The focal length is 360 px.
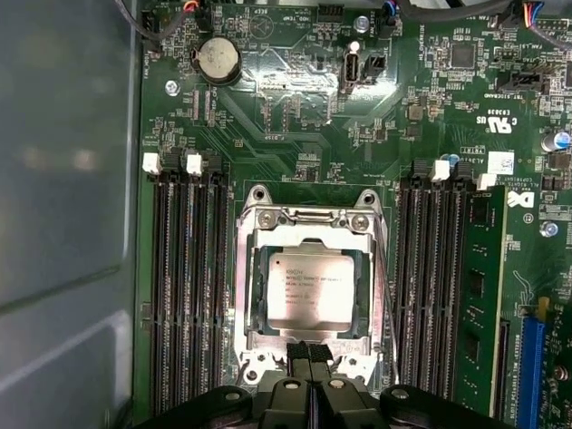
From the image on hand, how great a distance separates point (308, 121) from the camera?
0.182 meters

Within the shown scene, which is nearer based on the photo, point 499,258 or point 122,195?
point 499,258

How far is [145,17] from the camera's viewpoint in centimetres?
17.4

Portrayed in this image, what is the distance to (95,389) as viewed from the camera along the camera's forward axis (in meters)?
0.161

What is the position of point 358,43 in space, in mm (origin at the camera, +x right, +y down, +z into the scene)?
(36, -86, 180)

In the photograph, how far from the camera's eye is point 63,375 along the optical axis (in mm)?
134

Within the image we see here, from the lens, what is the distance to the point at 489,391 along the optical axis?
15.1 centimetres

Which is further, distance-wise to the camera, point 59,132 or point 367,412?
point 59,132

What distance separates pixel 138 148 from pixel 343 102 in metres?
0.107

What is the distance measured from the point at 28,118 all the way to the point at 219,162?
0.074 meters

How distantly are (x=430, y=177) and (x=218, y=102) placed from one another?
11.1 centimetres

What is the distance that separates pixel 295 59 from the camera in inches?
7.13

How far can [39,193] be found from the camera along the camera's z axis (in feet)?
0.379

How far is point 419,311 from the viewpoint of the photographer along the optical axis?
18.0 cm

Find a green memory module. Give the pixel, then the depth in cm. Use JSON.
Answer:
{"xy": [477, 287], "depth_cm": 16.4}

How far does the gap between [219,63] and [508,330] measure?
7.60 inches

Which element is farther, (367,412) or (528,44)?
(528,44)

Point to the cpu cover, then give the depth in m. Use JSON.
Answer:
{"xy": [310, 234], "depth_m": 0.177}

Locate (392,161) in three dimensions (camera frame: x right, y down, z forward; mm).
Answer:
(54, -27, 181)

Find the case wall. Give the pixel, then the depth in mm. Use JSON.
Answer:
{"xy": [61, 223], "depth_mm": 128}
